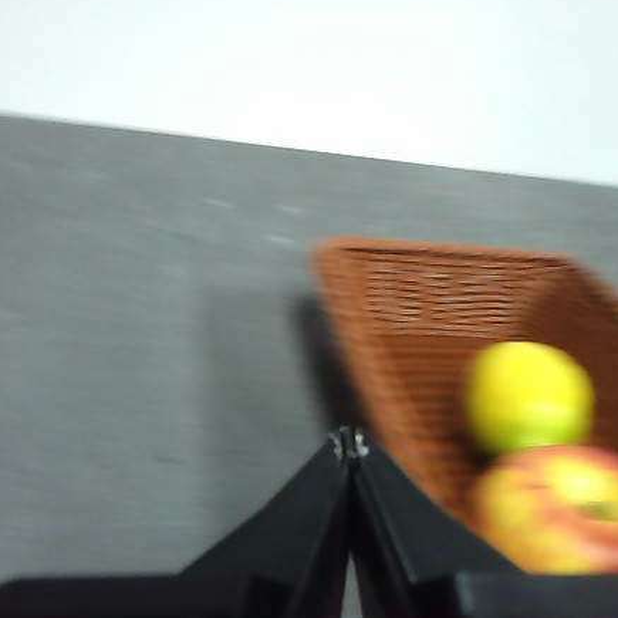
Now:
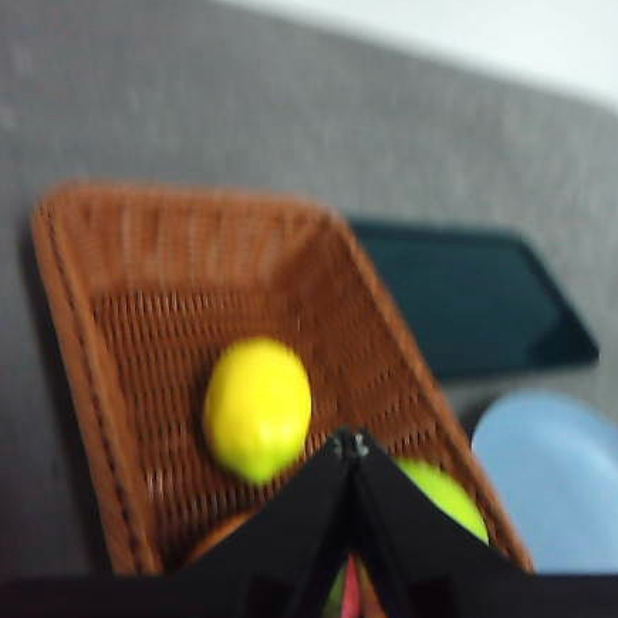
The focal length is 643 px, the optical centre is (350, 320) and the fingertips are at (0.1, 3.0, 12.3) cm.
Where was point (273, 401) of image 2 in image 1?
[536, 382]
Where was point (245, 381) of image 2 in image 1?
[502, 366]
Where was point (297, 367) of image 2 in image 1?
[556, 362]
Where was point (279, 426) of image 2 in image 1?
[547, 399]
